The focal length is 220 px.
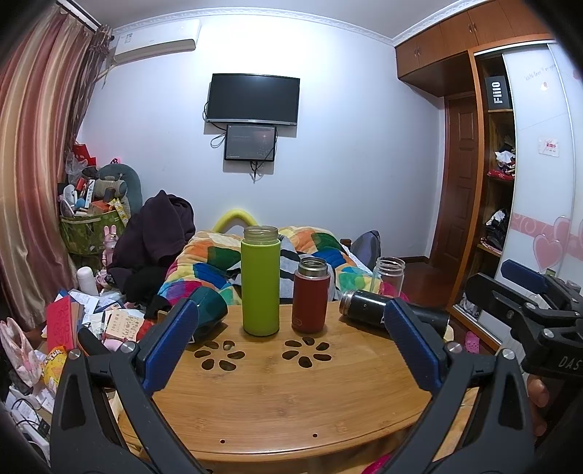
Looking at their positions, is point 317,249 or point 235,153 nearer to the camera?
point 317,249

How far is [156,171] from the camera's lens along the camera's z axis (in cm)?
157.5

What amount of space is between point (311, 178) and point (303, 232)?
2.877ft

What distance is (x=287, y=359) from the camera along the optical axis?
0.978 feet

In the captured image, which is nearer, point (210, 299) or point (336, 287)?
point (210, 299)

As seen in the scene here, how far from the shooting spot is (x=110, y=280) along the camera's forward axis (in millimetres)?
722

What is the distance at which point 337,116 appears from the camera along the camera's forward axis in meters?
1.75

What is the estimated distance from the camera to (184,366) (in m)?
0.25

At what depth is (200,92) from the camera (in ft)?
4.80

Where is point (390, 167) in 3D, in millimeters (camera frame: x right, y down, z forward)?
(975, -672, 1988)

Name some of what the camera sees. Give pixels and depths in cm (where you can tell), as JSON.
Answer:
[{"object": "colourful quilt", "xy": [204, 262], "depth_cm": 82.6}, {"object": "clear glass cup", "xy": [388, 273]}, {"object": "small wooden table", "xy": [277, 393], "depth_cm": 22.9}, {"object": "black cup", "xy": [375, 308], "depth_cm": 36.1}, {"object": "tall green cup", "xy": [260, 280], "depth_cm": 33.1}, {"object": "red cup", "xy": [310, 295], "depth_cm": 34.8}]

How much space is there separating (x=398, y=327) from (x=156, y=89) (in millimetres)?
2181

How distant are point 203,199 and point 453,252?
8.294 ft

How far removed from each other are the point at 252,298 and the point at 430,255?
8.623ft

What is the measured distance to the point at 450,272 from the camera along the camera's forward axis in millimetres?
1980

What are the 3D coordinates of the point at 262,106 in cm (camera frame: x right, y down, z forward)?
(-23.1, -102.7, 155.9)

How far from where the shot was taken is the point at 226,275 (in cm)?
81.3

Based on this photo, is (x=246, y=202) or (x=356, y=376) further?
(x=246, y=202)
